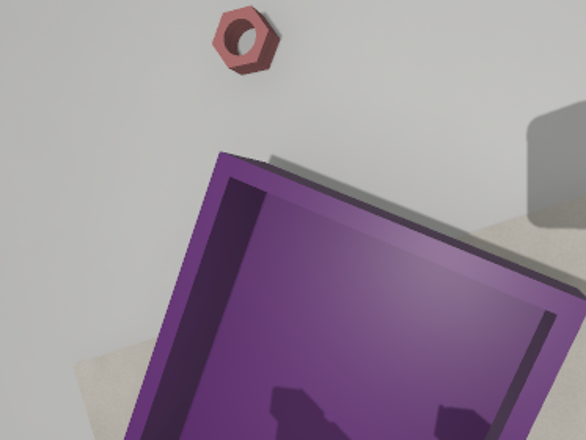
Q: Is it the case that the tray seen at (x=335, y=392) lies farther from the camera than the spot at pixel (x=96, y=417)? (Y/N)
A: N
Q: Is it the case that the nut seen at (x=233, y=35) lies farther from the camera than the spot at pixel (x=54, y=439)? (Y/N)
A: N
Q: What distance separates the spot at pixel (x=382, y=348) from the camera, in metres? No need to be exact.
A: 0.18 m
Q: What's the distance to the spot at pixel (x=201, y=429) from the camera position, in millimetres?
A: 203 mm
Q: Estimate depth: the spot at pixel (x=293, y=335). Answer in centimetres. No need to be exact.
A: 19 cm
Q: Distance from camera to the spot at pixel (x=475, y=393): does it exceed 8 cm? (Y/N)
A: Y
